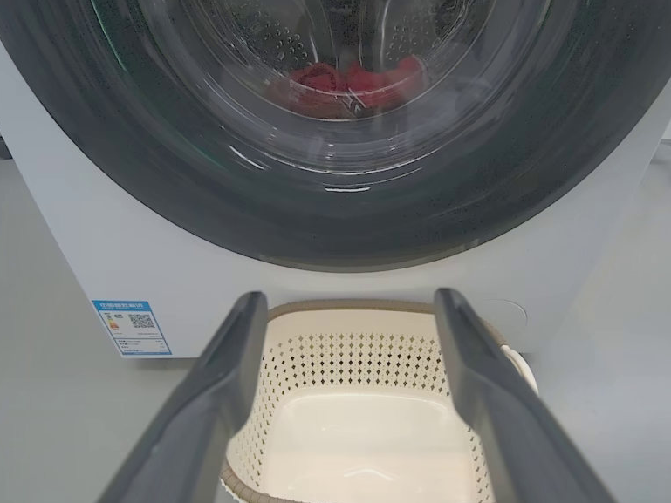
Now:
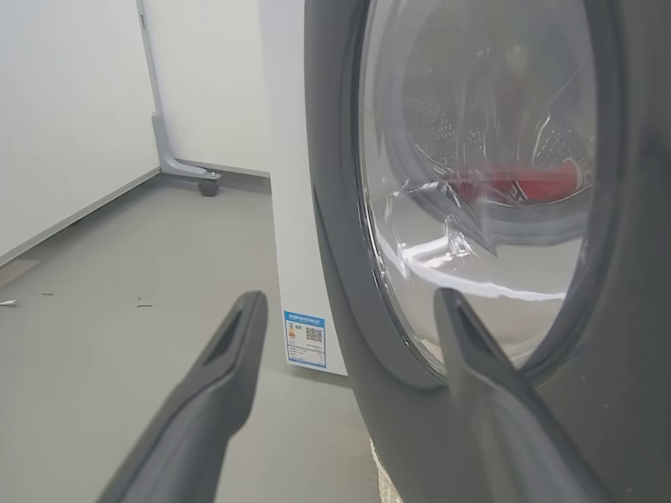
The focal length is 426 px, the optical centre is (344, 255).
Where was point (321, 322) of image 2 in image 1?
[145, 305]
